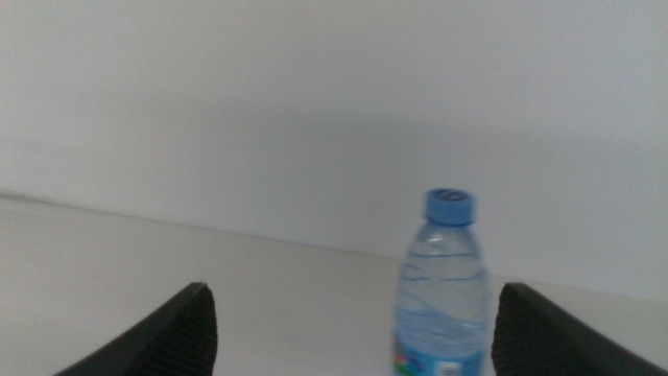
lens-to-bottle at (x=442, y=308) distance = 320 mm
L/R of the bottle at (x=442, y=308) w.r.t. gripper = right
